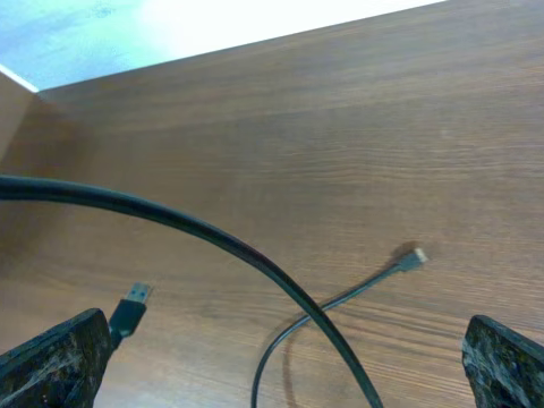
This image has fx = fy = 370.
(1) Is pixel 365,241 out past 23 centimeters from the camera? (Y/N)
Solution: Y
(2) Is pixel 163,382 out past 83 centimeters from the camera? (Y/N)
Solution: N
(3) Is pixel 279,298 out past 100 centimeters from the camera? (Y/N)
Solution: N
